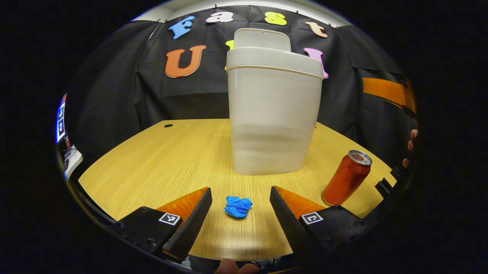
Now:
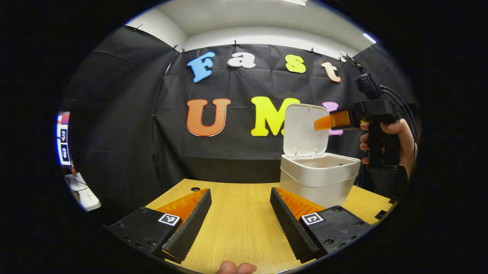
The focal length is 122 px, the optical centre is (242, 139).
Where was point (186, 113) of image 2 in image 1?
[165, 62]
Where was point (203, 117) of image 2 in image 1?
[179, 62]
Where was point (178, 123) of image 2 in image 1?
[157, 71]
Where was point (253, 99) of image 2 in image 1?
[227, 42]
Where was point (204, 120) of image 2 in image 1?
[181, 64]
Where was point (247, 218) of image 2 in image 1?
[201, 142]
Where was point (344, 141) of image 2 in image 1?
[330, 87]
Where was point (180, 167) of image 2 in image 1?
[159, 108]
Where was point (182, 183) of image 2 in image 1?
[159, 123]
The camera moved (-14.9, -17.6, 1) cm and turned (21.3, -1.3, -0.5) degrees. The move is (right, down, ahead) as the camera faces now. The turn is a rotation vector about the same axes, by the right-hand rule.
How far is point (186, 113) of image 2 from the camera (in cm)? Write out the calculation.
Match in image 1: (165, 62)
Lens distortion: too large to triangulate
Depth: about 77.3 cm
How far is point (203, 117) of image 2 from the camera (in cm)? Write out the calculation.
Match in image 1: (179, 62)
Lens distortion: too large to triangulate
Depth: about 76.4 cm
